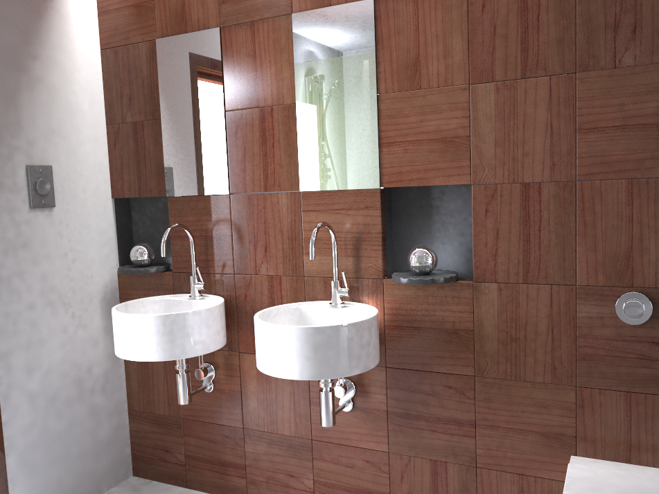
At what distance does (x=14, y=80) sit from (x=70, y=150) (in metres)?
0.33

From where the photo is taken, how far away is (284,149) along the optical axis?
2279mm

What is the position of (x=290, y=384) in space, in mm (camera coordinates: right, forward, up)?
(-150, 2380, -532)

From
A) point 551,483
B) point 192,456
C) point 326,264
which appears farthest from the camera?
point 192,456

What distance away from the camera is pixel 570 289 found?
74.4 inches

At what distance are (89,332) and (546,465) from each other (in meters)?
1.85

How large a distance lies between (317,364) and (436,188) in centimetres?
76

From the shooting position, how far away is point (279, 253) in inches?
92.1

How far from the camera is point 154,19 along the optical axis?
248cm

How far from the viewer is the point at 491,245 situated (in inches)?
78.0

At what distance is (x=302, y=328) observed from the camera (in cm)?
185

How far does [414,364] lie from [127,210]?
1.49 metres

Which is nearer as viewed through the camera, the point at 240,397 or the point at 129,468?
the point at 240,397

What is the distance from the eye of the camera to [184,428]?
2645 millimetres

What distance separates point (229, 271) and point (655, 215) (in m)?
1.51

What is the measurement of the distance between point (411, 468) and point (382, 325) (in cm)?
52

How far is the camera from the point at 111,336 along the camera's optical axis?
269 cm

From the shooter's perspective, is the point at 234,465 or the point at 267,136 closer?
the point at 267,136

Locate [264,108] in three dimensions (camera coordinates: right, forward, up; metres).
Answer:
(-0.24, 2.30, 0.52)

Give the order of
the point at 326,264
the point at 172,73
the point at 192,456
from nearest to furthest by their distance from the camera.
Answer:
the point at 326,264, the point at 172,73, the point at 192,456

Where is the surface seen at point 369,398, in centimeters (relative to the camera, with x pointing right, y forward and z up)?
(15, 224, -55)

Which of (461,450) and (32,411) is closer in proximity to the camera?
(461,450)

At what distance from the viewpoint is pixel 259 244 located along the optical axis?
93.4 inches
